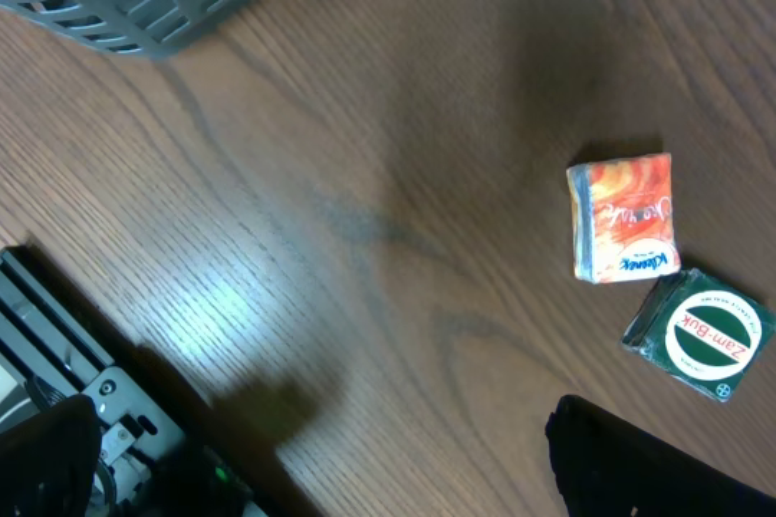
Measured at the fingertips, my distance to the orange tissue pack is 26.1 centimeters.
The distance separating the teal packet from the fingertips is 30.0 centimeters.
